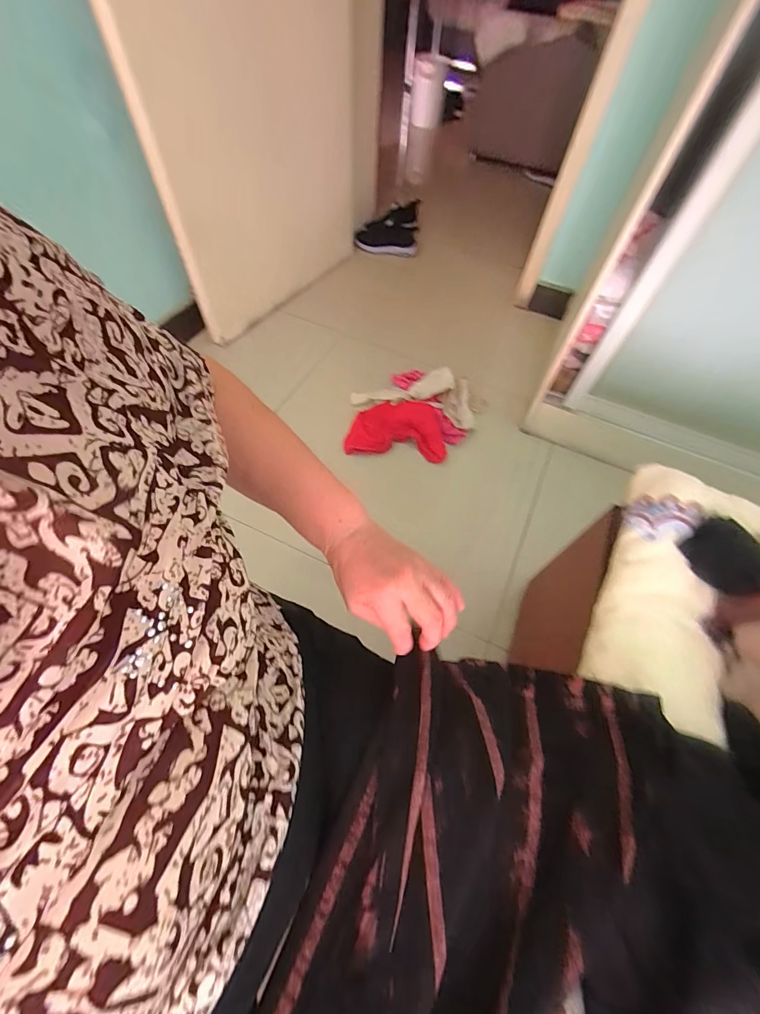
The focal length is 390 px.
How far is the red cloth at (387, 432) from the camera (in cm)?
115.6
